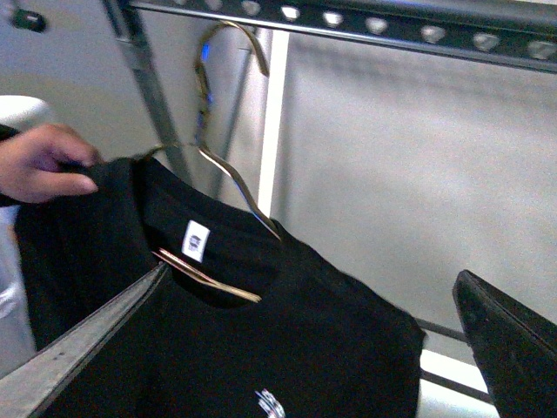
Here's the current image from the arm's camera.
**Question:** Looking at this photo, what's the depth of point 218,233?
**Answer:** Roughly 28.2 cm

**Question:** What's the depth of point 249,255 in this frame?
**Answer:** Roughly 27.3 cm

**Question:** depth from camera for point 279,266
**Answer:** Roughly 26.6 cm

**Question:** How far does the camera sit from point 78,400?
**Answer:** Roughly 6.2 cm

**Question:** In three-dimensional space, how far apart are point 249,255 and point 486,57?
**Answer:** Roughly 32.0 cm

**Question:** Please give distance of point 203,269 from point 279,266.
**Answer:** Roughly 6.5 cm

